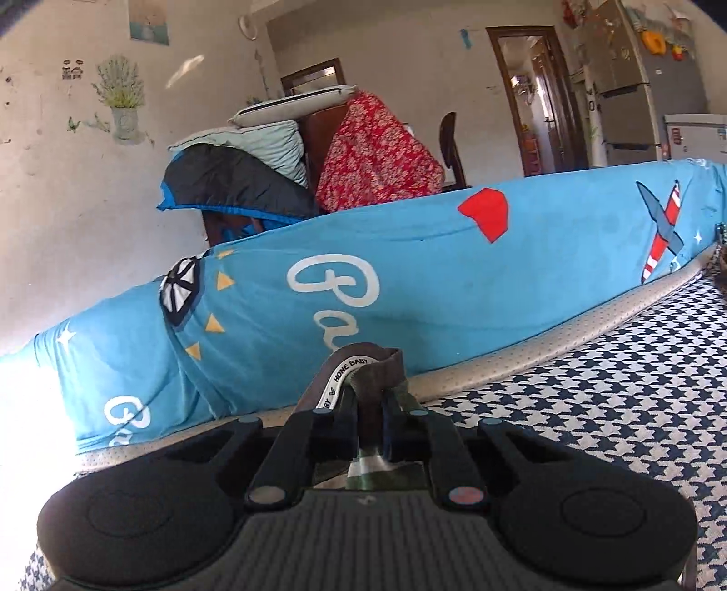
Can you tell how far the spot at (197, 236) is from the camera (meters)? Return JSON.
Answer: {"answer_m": 1.396}
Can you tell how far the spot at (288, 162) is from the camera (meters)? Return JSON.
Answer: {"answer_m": 1.089}
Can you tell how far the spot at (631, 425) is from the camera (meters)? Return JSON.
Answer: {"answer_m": 0.202}
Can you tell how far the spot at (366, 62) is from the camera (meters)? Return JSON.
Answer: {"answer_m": 2.949}
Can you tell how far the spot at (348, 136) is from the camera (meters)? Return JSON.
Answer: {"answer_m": 1.026}
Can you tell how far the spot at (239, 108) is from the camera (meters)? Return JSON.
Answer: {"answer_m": 1.814}
